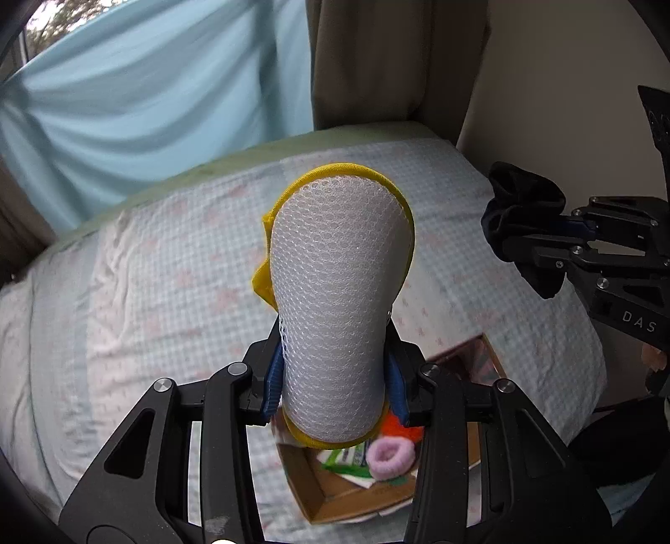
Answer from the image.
distance camera to the spot at (303, 336) (centimeters): 9
the spot at (146, 208) camera depth (centimeters): 58
distance camera to the spot at (222, 173) (centimeters): 65
nearer the camera, the spot at (217, 379) or the spot at (423, 95): spot at (217, 379)
